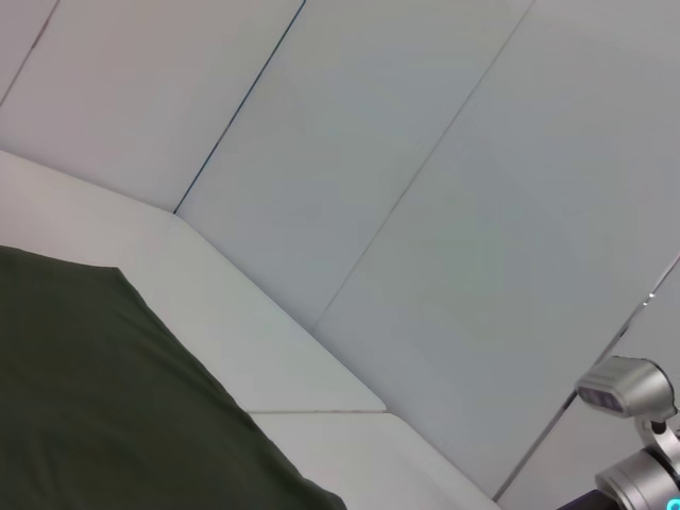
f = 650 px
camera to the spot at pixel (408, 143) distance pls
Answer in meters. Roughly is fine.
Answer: I'd estimate 1.03 m.
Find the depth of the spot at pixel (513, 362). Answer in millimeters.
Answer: About 899 mm from the camera.
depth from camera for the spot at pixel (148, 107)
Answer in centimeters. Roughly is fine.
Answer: 107 cm, roughly.
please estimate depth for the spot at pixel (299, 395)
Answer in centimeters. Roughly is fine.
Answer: That's 79 cm.
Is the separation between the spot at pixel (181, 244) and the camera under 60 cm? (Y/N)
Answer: N
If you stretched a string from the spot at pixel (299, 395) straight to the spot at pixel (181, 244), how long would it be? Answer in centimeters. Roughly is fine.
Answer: Roughly 39 cm in a straight line.
